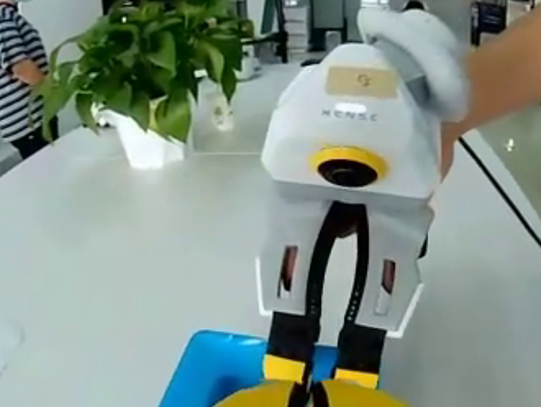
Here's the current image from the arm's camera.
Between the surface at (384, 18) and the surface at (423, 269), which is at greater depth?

surface at (423, 269)

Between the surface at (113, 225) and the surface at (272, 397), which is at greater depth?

surface at (113, 225)

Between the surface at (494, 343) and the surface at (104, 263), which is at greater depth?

surface at (104, 263)

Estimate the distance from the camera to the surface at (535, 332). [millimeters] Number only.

219

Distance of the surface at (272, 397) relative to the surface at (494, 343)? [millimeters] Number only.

231

